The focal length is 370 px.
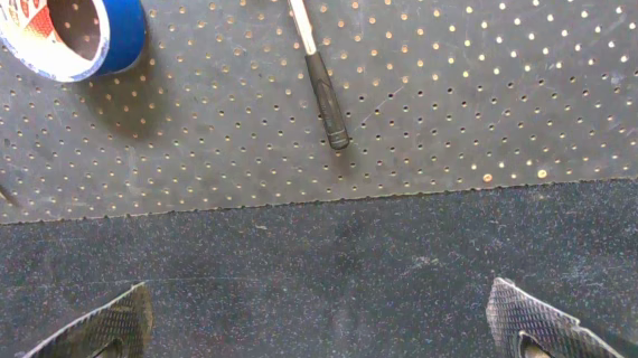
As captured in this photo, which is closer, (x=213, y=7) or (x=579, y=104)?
(x=213, y=7)

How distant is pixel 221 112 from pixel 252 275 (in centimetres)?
15.3

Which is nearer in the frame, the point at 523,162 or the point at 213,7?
the point at 213,7

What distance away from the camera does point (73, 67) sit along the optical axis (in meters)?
0.288

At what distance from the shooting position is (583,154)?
342 millimetres

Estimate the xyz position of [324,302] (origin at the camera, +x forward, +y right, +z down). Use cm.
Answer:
(27.7, 0.4, 9.3)

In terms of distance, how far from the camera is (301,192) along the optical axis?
0.379 metres

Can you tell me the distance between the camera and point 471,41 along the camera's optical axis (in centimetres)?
30.0

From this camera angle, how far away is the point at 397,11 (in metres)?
0.292

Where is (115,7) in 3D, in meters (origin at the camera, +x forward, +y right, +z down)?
(0.271, -0.152, -0.129)

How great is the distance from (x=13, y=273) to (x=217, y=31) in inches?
11.67

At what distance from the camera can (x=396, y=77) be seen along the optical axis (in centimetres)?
31.7

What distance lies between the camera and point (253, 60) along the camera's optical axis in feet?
1.045

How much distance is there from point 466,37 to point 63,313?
0.398m

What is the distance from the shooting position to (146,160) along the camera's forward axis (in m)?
0.373

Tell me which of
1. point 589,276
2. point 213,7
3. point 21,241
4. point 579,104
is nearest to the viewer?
point 589,276

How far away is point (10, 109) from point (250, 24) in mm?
255

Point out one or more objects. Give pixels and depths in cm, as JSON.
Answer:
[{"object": "black handle", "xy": [316, 64], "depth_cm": 30.9}]
